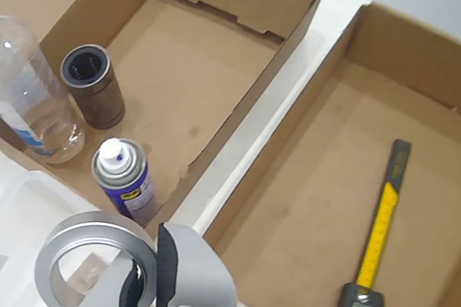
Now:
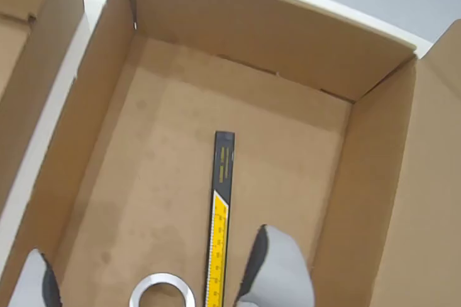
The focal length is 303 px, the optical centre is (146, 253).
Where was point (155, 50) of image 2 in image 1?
[356, 72]
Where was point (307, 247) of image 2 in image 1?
[460, 245]
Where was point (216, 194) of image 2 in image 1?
[388, 185]
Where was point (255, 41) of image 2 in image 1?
[443, 80]
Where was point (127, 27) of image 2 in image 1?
[341, 53]
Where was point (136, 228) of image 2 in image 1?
[315, 196]
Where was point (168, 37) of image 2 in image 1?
[370, 65]
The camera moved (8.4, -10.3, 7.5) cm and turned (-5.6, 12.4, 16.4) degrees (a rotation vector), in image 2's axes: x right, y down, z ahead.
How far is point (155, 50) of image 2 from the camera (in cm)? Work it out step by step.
In image 1: (356, 72)
Lens distortion: too large to triangulate
Depth by eye ≈ 25.6 cm
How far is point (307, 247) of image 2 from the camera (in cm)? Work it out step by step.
In image 1: (460, 245)
Lens distortion: too large to triangulate
Depth by eye ≈ 24.4 cm
